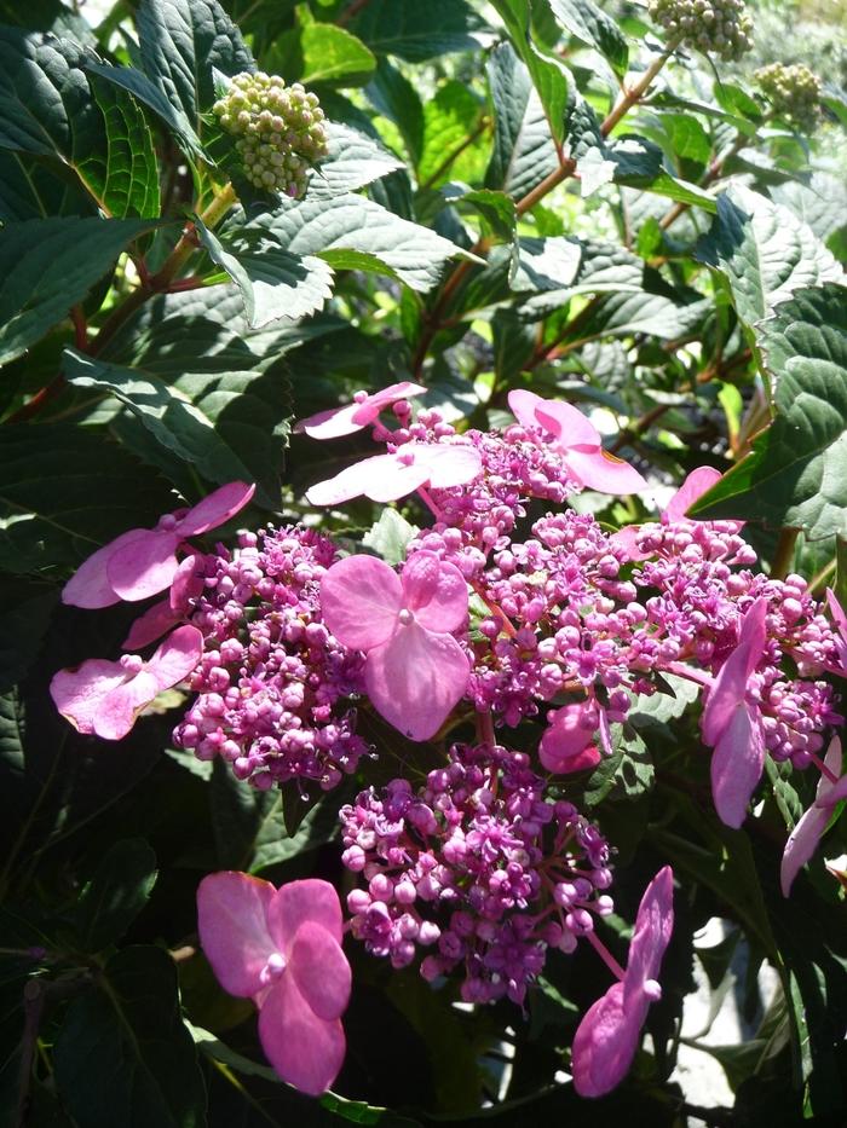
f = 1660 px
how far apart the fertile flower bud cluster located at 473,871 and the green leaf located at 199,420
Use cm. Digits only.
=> 12.6
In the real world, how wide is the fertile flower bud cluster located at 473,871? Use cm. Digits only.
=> 4.7
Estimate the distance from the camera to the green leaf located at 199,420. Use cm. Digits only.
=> 35.8
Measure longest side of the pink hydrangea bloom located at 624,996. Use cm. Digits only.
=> 4.2
